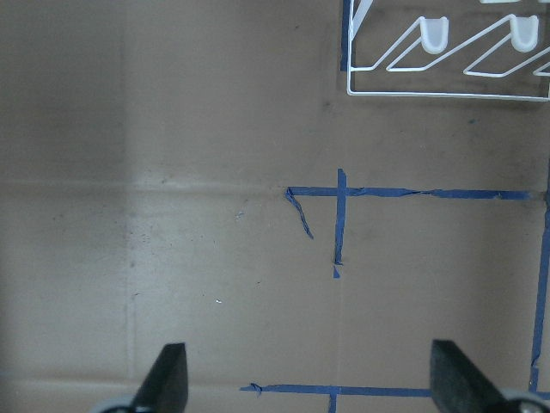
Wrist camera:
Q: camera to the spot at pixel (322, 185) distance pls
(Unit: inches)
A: 18.2 inches.
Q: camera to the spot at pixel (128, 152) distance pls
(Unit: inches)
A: 18.3 inches.
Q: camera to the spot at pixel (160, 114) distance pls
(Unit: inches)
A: 18.1 inches.
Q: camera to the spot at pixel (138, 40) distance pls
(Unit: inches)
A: 17.8 inches.
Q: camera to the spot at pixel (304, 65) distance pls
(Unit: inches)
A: 17.8 inches.
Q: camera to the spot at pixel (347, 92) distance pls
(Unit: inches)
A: 17.8 inches.
